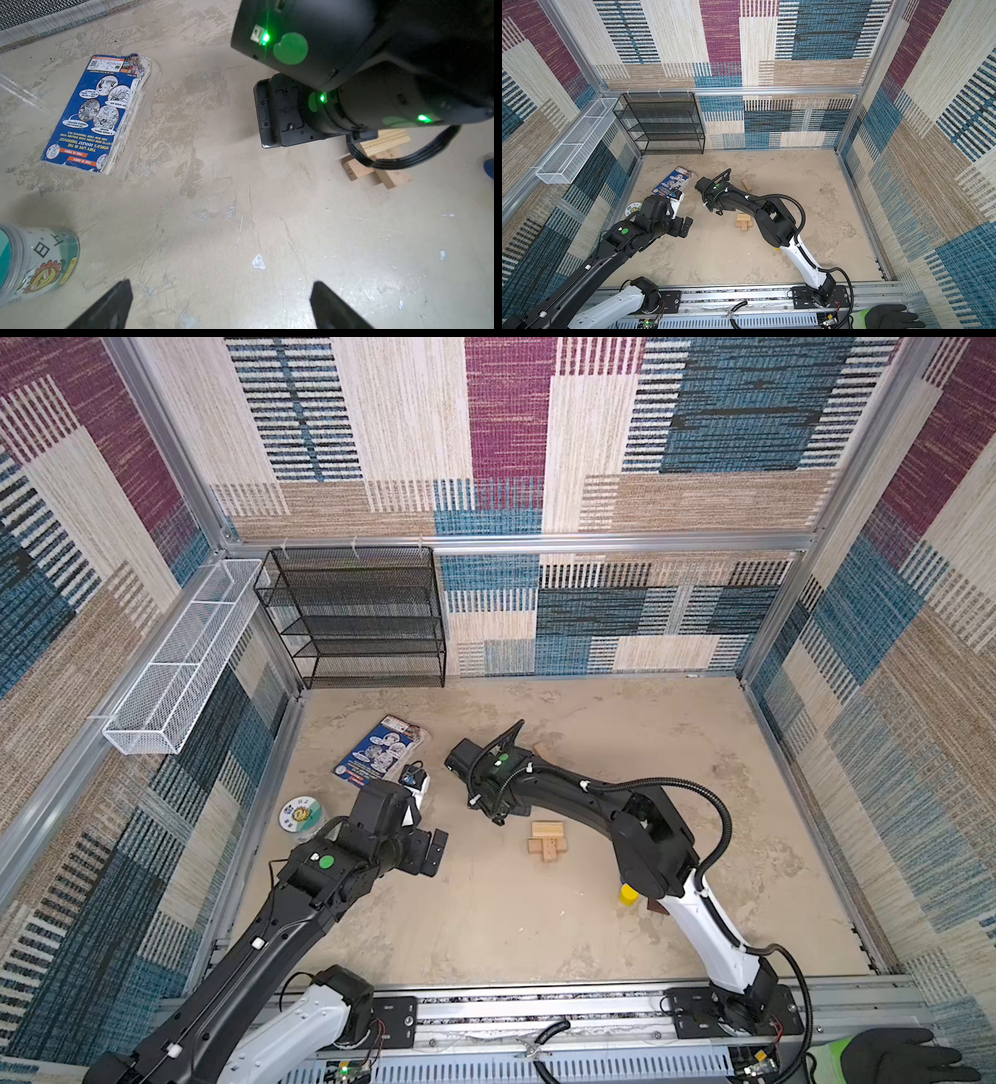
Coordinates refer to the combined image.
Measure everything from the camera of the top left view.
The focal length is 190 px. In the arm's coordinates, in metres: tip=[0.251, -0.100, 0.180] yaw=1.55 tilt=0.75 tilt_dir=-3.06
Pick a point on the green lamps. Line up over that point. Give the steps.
Green lamps: at (266, 37)
Where the gripper would land: (231, 241)
Gap right in the picture ≈ 0.025 m
Gap up in the picture ≈ 0.098 m
Picture right, in the arm's axes = (cos(yaw), sin(yaw)) = (cos(1.55), sin(1.55)) = (0.021, 1.000)
Picture up, in the arm's axes = (-sin(yaw), cos(yaw)) = (-1.000, 0.021)
Move = gap right * picture right + gap up * picture up = 0.025 * (0.021, 1.000) + 0.098 * (-1.000, 0.021) = (-0.097, 0.027) m
Goal = tip + move = (0.251, -0.100) + (-0.097, 0.027) = (0.154, -0.073) m
Distance to move = sqrt((-0.097)^2 + 0.027^2) = 0.101 m
Lined up already (within 0.02 m)? 0.101 >= 0.02, so no
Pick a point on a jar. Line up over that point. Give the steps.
Jar: at (3, 265)
Where the gripper would land: (231, 241)
Gap right in the picture ≈ -0.222 m
Gap up in the picture ≈ -0.015 m
Picture right, in the arm's axes = (cos(yaw), sin(yaw)) = (cos(1.55), sin(1.55)) = (0.021, 1.000)
Picture up, in the arm's axes = (-sin(yaw), cos(yaw)) = (-1.000, 0.021)
Move = gap right * picture right + gap up * picture up = -0.222 * (0.021, 1.000) + (-0.015) * (-1.000, 0.021) = (0.010, -0.222) m
Goal = tip + move = (0.251, -0.100) + (0.010, -0.222) = (0.261, -0.322) m
Distance to move = sqrt(0.010^2 + (-0.222)^2) = 0.222 m
Lined up already (within 0.02 m)? 0.222 >= 0.02, so no
